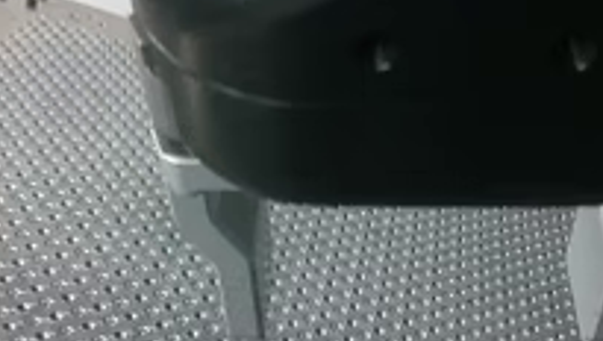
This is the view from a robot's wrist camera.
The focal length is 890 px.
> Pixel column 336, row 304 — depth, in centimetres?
63.3 centimetres
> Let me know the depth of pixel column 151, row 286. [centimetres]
60.0 centimetres
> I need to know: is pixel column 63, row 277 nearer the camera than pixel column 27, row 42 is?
yes
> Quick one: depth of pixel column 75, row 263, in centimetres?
60.1 centimetres
